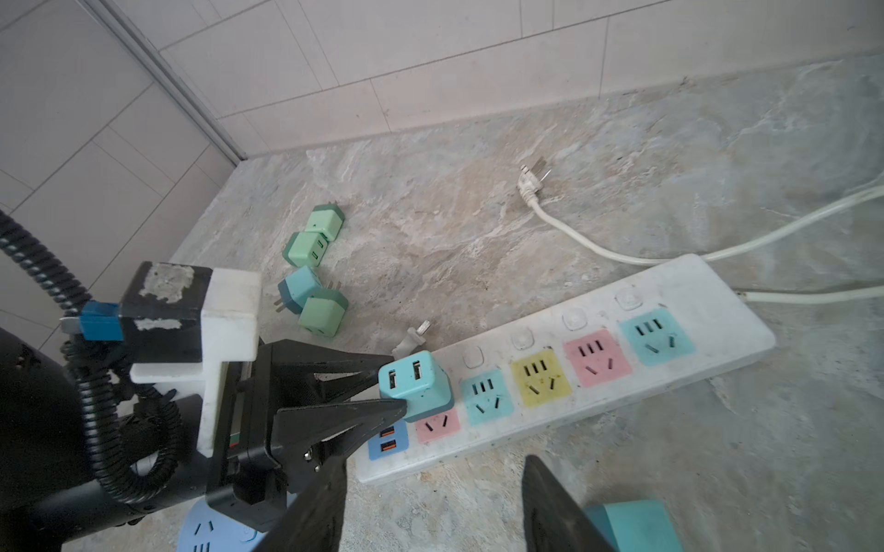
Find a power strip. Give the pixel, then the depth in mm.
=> (693, 291), 229 mm
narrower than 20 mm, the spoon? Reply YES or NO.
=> I can't tell, because I don't see any spoon.
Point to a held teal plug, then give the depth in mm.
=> (415, 382), 205 mm
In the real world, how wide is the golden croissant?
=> I can't tell, because I don't see any golden croissant.
